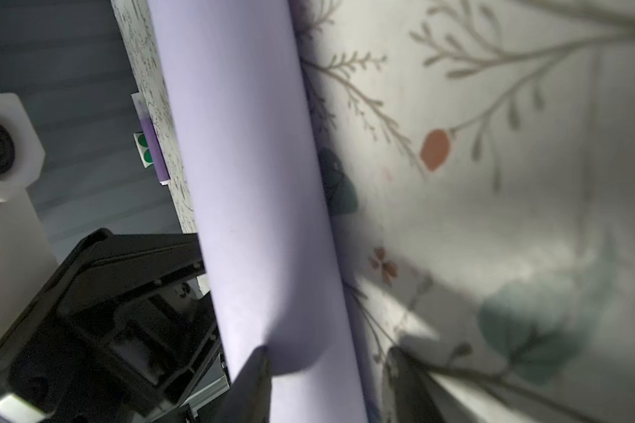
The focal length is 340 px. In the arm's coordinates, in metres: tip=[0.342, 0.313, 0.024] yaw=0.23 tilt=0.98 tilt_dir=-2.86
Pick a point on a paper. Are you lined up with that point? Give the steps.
Paper: pixel (238, 137)
Spot straight below the gripper: (332, 364)
Error right in the picture ≈ -0.025 m
Error up in the picture ≈ 0.058 m
Picture right, in the arm's axes = (cos(yaw), sin(yaw)) = (cos(0.23), sin(0.23)) = (0.974, 0.228)
Picture up, in the arm's axes = (-sin(yaw), cos(yaw)) = (-0.228, 0.974)
Move = error right × picture right + error up × picture up = -0.025 × (0.974, 0.228) + 0.058 × (-0.228, 0.974) = (-0.038, 0.051) m
Target = tip + move = (0.342, 0.313) + (-0.038, 0.051) = (0.304, 0.364) m
Distance to move = √((-0.038)² + 0.051²) = 0.064 m
Lined up (within 0.02 m)? 0.064 ≥ 0.02, so no
